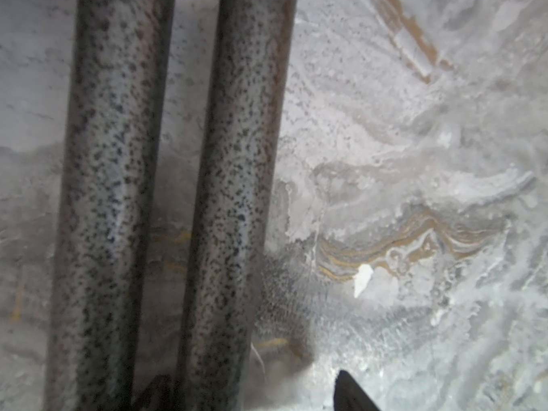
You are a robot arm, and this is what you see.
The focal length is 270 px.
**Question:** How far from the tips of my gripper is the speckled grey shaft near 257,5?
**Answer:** About 10.7 cm.

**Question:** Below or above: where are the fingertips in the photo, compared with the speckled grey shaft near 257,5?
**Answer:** Below.

